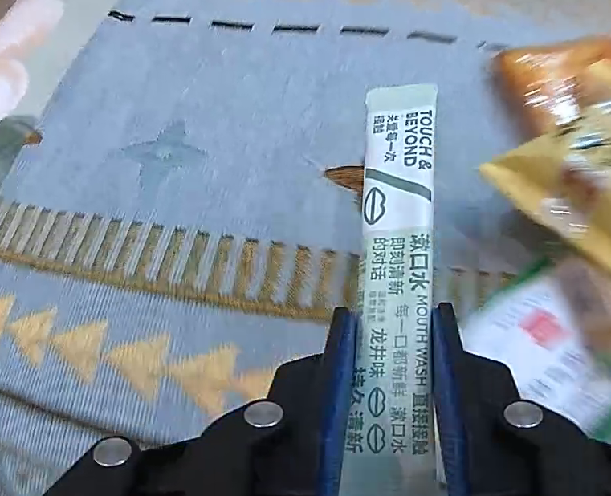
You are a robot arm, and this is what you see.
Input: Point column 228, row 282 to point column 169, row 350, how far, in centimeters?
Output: 3.6
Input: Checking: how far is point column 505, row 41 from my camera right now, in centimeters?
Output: 25.2
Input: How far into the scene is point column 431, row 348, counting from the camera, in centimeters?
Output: 11.7
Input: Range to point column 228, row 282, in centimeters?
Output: 19.5
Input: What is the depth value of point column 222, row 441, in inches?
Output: 3.0
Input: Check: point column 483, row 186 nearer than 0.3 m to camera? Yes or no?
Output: Yes
